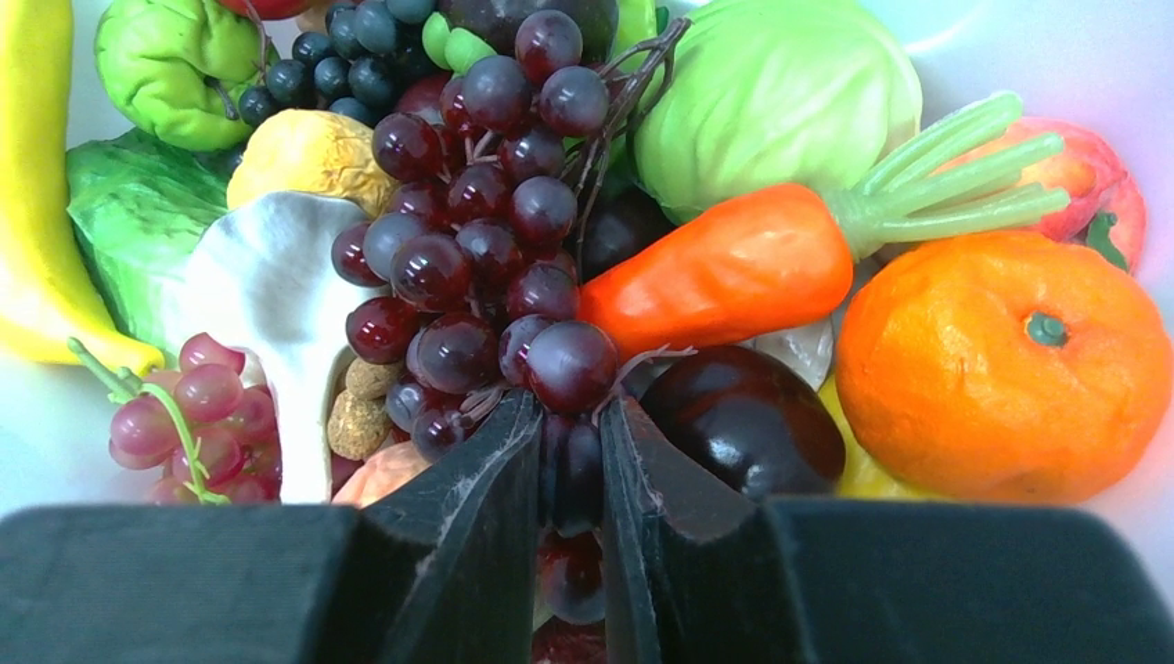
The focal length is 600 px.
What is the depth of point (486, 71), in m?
0.167
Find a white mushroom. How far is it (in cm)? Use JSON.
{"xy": [270, 291], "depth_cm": 18.3}
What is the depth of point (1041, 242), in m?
0.147
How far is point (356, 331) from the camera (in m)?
0.173
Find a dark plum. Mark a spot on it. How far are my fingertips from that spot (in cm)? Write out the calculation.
Where the fingertips would meet: pixel (572, 402), depth ~ 14.9 cm
Dark plum: pixel (746, 415), depth ~ 16.5 cm
Ahead = object depth - fingertip depth = 16.5 - 14.9 = 1.6 cm
Right of the fingertips ~ 4.8 cm
Down from the fingertips ~ 0.6 cm
Straight-line distance = sqrt(ahead**2 + right**2 + down**2) = sqrt(1.6**2 + 4.8**2 + 0.6**2) = 5.1 cm
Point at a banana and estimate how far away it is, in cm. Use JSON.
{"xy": [33, 206], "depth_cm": 22.9}
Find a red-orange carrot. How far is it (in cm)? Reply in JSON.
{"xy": [719, 270], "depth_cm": 16.8}
